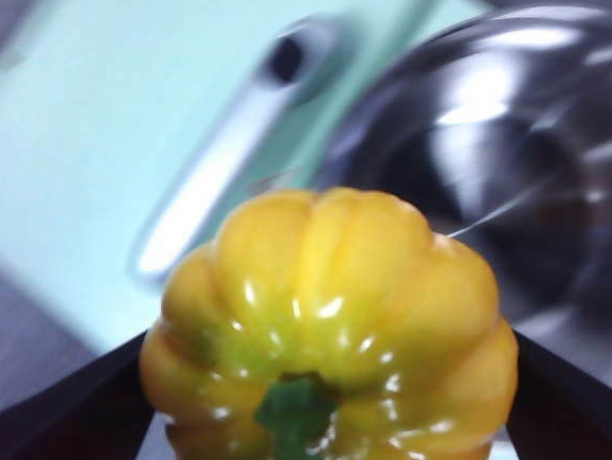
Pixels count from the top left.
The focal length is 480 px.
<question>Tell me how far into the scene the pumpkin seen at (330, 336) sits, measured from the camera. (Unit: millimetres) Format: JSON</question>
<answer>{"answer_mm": 79}</answer>
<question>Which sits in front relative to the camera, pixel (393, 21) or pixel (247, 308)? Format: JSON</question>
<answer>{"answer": "pixel (247, 308)"}</answer>
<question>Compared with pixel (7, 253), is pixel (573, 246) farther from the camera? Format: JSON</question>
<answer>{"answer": false}</answer>
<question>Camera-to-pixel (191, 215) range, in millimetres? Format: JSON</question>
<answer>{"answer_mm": 207}</answer>
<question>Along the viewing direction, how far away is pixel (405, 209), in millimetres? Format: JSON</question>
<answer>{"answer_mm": 94}</answer>
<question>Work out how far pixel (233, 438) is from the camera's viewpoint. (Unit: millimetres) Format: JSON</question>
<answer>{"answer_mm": 84}</answer>
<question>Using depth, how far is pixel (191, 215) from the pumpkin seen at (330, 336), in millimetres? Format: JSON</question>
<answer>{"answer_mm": 141}</answer>
